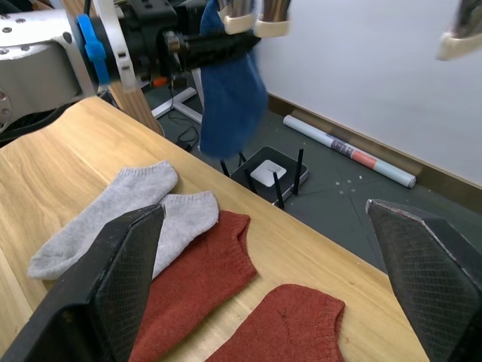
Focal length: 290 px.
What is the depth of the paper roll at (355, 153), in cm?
125.2
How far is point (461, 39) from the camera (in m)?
0.122
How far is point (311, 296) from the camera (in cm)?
25.5
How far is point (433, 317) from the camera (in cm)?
7.0
